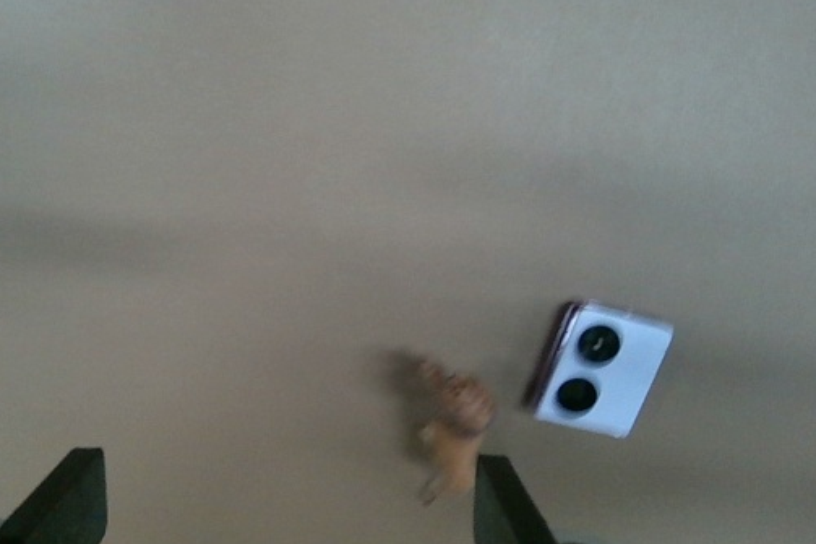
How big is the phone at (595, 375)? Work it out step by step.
True size ≈ 8.8 cm
Endpoints: (575, 426), (622, 308)
Size in the image = √((622 − 575)² + (426 − 308)²) = 127 px
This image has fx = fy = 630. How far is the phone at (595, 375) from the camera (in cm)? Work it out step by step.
Depth = focal length × true size ÷ size in the image = 630 × 8.8 ÷ 127 = 43.7 cm
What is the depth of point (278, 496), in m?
0.444
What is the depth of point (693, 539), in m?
0.484
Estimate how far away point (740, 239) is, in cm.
41.9
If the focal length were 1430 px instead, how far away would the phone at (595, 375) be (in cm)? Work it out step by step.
Depth = focal length × true size ÷ size in the image = 1430 × 8.8 ÷ 127 = 99.1 cm
